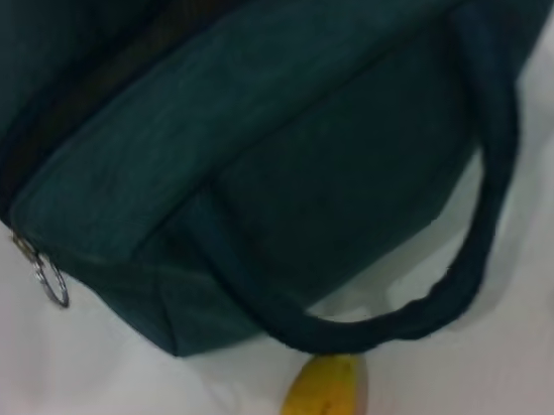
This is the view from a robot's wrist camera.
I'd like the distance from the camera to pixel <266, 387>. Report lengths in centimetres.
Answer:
33.0 cm
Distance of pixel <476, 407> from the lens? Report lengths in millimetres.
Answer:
289 mm
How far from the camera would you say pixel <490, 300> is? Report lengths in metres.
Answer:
0.295 m
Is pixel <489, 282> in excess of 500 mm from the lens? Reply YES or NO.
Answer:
NO
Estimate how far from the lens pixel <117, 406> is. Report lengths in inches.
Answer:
13.5 in
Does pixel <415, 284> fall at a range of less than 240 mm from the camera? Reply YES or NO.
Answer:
NO
